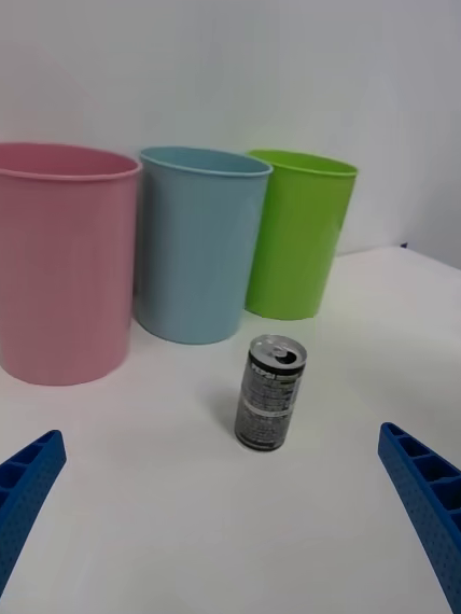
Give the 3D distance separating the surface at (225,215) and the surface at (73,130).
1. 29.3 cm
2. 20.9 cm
2
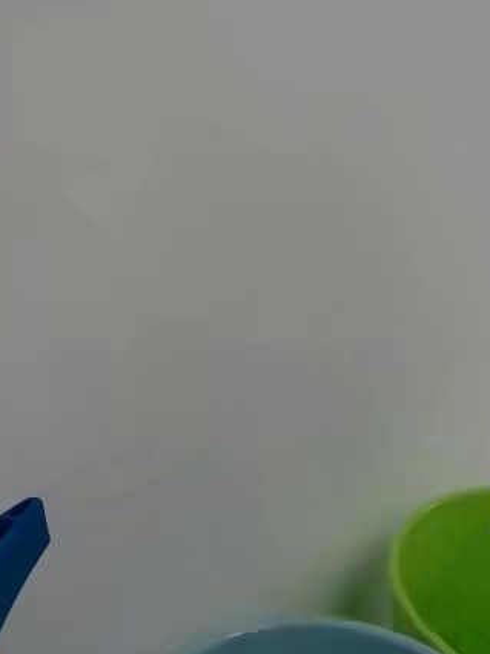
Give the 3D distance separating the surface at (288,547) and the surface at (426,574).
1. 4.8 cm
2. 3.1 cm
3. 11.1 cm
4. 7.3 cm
3
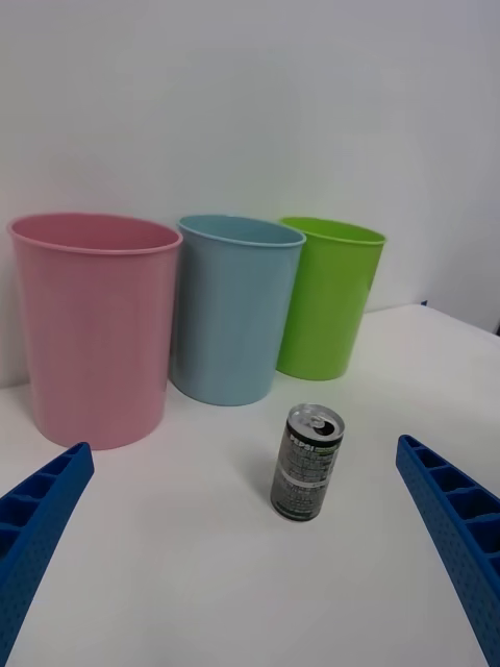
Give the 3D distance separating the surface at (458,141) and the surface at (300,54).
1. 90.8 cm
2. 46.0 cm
2
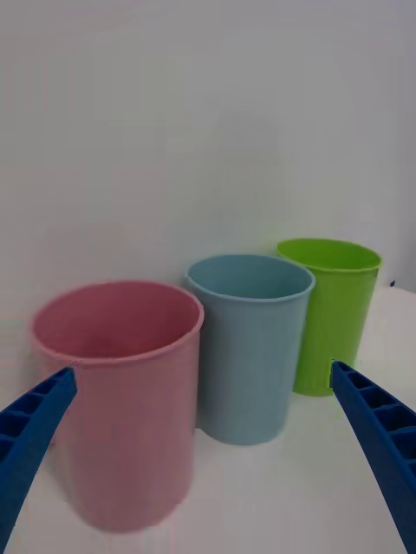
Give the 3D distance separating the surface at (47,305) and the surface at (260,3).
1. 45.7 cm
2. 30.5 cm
1
